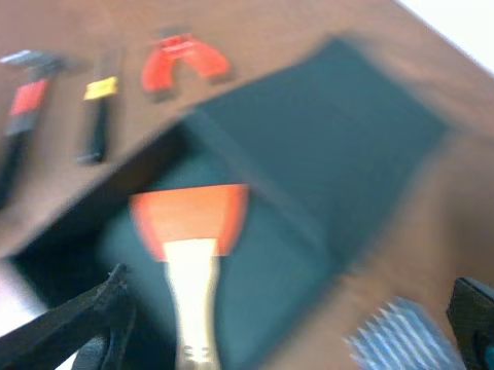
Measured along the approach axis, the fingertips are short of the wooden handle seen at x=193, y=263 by 19.4 cm.
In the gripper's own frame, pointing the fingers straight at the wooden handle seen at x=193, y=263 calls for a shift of 9.4 cm to the left and 13.7 cm down.
